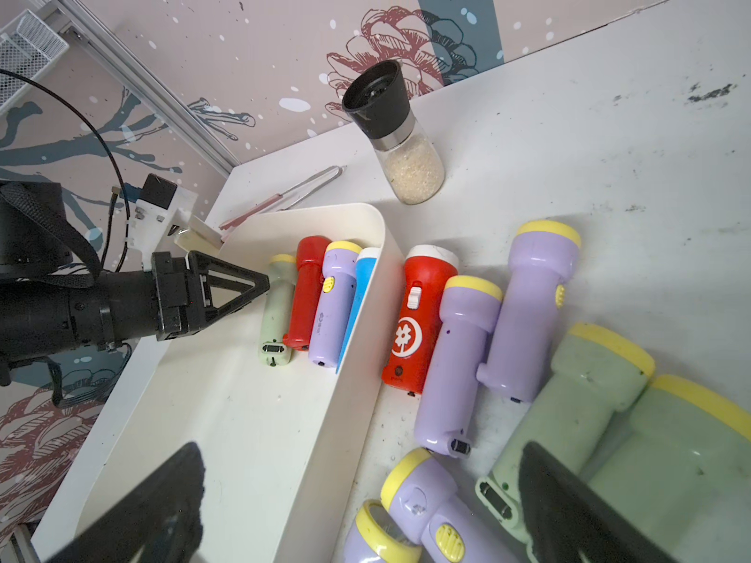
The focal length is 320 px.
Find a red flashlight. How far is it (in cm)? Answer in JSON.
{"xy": [431, 264], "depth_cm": 27.0}
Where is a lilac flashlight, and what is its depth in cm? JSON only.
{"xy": [543, 254], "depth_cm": 22.5}
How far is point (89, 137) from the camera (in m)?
0.58
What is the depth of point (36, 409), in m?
0.52
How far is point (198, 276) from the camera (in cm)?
28.0
